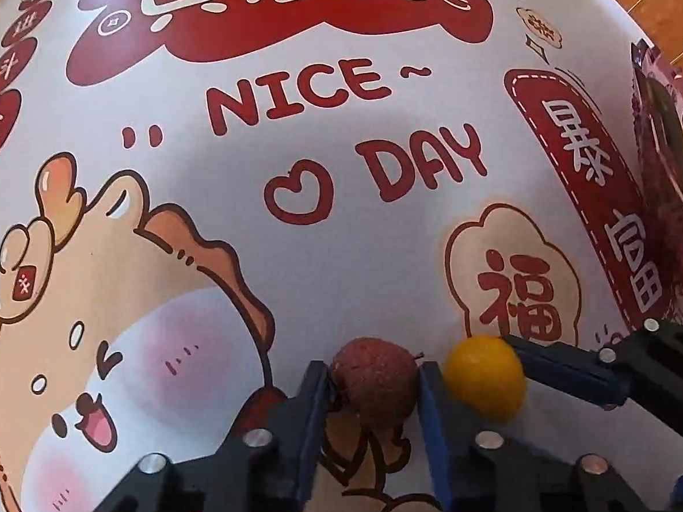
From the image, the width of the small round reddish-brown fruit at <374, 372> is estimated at 2.6 centimetres.
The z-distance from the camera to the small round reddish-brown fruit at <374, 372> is 11.1 centimetres.
